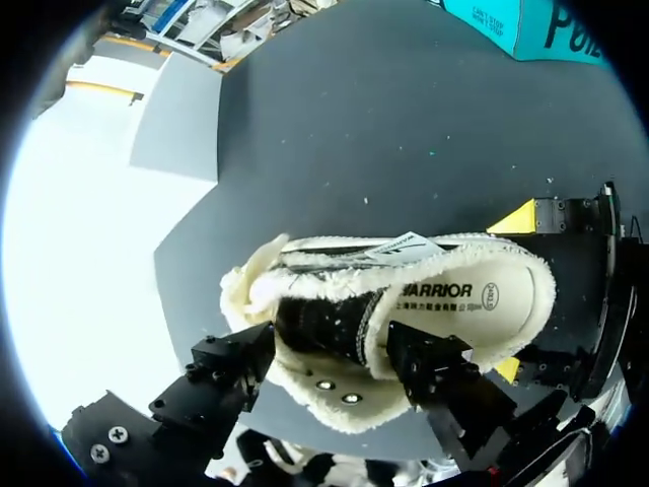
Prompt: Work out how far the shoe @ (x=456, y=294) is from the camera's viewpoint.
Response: approx. 12.0 centimetres

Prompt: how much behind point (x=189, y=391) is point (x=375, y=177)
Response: approx. 12.3 centimetres

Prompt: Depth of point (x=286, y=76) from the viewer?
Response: approx. 21.6 centimetres

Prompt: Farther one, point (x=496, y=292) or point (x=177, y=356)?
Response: point (x=177, y=356)

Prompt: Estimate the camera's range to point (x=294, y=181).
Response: approx. 20.7 centimetres

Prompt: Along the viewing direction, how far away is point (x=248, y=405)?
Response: approx. 6.6 centimetres

